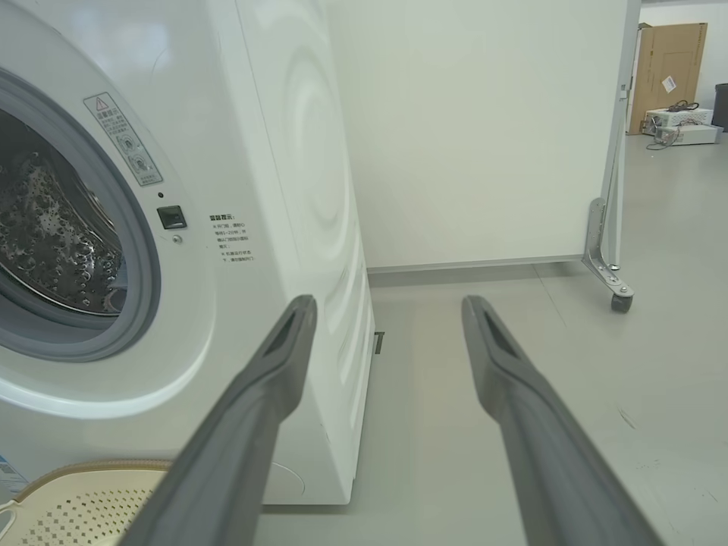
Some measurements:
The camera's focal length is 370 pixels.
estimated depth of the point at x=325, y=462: 50 centimeters
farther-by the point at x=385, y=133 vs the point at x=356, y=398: 29 centimeters
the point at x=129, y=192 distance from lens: 36 centimeters
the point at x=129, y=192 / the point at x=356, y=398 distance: 47 centimeters
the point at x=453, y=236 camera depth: 105 centimeters
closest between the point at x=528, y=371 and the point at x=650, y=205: the point at x=528, y=371
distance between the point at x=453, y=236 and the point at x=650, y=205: 113 centimeters
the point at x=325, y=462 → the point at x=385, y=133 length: 77 centimeters
